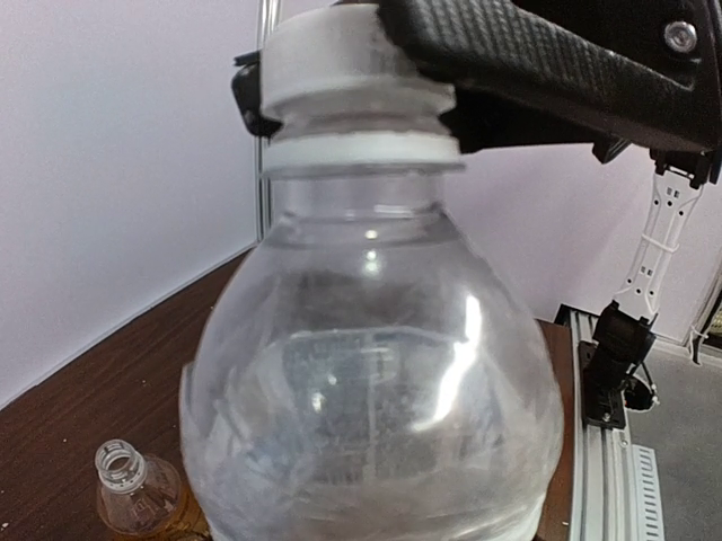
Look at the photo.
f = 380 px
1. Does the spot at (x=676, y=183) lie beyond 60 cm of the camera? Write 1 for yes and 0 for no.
0
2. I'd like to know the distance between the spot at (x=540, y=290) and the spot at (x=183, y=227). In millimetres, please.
717 mm.
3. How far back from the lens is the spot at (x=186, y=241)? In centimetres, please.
67.9 cm.
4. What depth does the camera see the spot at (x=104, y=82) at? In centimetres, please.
41.8 cm.
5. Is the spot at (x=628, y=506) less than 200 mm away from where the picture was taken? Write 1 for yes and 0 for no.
0
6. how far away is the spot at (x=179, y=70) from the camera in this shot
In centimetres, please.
54.0 cm.
